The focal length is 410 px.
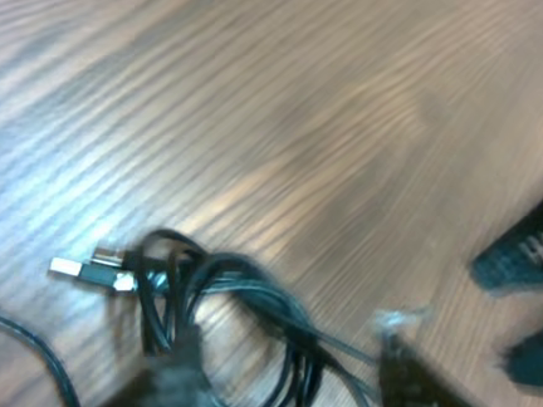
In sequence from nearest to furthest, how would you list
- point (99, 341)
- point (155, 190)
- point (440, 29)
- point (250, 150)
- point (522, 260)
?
point (522, 260), point (99, 341), point (155, 190), point (250, 150), point (440, 29)

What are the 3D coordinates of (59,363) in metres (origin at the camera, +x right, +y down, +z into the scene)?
(-0.094, 0.072, 0.187)

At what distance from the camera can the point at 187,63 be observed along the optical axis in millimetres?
250

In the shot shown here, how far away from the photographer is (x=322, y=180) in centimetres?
28.4

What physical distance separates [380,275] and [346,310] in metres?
0.041

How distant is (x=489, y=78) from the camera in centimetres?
43.2

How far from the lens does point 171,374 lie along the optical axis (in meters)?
0.072

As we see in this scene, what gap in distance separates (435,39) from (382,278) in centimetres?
25.1

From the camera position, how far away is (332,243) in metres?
0.278

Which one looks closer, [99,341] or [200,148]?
[99,341]

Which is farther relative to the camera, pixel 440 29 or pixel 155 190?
pixel 440 29

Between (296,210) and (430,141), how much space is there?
0.538 ft

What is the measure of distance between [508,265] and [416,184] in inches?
6.81

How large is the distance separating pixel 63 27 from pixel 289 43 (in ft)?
0.478

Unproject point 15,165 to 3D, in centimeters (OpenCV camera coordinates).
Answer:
(-11.8, -1.8, 19.5)

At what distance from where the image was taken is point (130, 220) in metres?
0.215

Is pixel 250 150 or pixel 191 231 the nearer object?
pixel 191 231

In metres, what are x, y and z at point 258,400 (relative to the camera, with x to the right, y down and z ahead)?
(-0.007, 0.110, 0.229)

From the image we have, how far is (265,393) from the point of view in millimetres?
232

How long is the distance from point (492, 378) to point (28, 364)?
340 mm

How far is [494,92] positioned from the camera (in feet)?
1.413

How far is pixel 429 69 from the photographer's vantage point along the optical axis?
0.377 meters

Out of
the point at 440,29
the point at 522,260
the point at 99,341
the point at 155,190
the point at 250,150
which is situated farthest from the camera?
the point at 440,29
